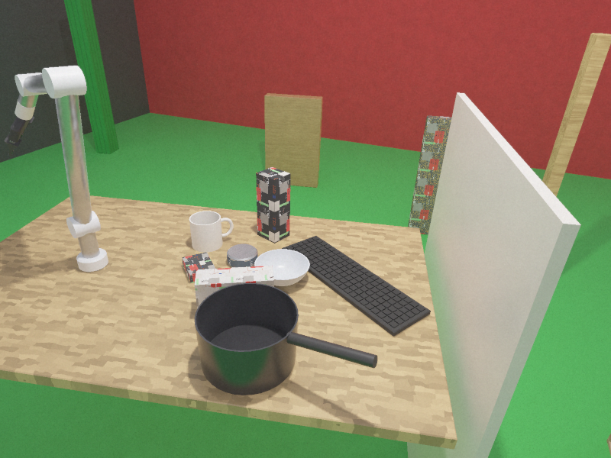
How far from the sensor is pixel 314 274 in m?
1.131

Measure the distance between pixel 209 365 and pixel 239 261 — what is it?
1.270 ft

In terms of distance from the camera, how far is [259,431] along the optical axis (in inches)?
56.12

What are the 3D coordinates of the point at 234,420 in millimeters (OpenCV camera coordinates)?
(-244, 661, 1460)

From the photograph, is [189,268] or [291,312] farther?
[189,268]

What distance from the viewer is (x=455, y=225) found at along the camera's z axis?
1043mm

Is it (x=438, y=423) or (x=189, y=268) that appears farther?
(x=189, y=268)

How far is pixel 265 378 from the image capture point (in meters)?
0.785

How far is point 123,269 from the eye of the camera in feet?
3.717

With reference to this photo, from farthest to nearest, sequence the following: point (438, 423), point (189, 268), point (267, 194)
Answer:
point (267, 194), point (189, 268), point (438, 423)

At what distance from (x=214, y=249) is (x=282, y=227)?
21.1 cm

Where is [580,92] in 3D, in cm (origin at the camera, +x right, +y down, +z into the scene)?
(100.7, -49.9, 154.7)

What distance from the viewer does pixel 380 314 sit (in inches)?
38.67

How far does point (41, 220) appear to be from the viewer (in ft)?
4.430

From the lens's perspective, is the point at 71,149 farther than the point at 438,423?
Yes

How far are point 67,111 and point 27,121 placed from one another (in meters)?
0.536

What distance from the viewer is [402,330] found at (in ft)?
3.135

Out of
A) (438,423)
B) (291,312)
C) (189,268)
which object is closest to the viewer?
(438,423)

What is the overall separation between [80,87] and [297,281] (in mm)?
637

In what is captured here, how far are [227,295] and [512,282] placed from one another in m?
0.549

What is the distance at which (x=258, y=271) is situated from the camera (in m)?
0.983

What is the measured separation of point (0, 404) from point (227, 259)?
1060 millimetres

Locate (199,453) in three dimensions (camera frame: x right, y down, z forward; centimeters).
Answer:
(-33.8, 71.9, 135.1)
